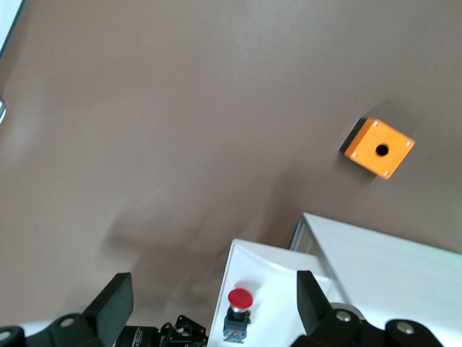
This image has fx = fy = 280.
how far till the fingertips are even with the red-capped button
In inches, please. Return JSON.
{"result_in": 8.8}
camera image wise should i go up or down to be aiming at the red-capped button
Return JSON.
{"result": "down"}
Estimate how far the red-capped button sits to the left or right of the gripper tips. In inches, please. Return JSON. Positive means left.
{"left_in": -0.9}
